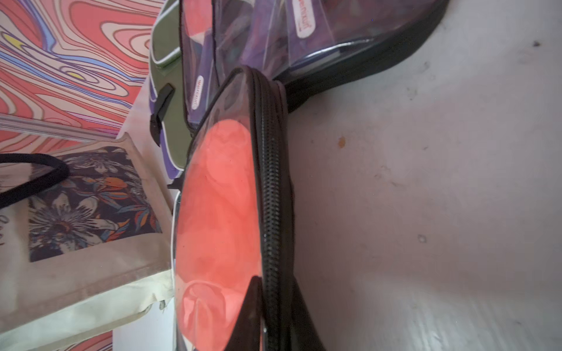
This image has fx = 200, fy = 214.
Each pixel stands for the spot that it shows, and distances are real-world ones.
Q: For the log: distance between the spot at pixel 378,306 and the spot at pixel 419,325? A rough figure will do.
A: 2 cm
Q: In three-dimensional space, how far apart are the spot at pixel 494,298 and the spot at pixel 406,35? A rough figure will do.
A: 13 cm
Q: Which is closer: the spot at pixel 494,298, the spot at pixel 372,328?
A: The spot at pixel 494,298
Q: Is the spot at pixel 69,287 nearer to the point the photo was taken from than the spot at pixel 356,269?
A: No
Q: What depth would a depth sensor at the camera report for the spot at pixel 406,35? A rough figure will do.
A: 10 cm
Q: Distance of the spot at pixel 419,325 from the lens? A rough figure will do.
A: 11 cm
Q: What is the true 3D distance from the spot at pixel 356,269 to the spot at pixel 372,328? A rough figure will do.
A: 3 cm
